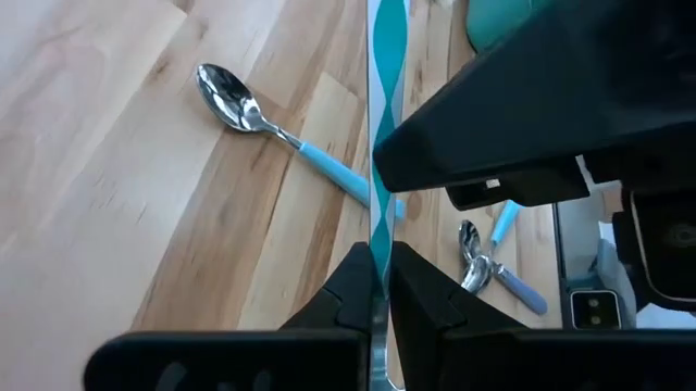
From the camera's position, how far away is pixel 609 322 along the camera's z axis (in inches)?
14.09

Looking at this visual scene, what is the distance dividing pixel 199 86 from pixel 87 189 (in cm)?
7.7

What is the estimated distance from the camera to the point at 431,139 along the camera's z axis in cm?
7.0

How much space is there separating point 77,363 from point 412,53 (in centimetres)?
33.5

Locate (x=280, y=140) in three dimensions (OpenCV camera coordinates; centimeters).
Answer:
(-4.3, -3.6, 21.8)

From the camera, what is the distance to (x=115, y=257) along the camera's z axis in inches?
5.85

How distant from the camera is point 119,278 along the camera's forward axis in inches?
5.81

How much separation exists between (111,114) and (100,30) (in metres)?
0.044

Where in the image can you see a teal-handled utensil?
(387, 120)

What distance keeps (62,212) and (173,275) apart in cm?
5.0

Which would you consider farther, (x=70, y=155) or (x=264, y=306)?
(x=264, y=306)

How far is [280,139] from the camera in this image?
0.218 m

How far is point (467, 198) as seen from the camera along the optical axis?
0.533 feet

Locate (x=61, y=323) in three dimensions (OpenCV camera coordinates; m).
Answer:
(-0.110, 0.047, 0.132)

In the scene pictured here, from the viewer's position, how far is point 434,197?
303mm

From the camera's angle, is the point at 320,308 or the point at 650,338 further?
the point at 320,308

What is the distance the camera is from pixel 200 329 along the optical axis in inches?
6.50

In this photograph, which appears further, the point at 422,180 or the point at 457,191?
the point at 457,191
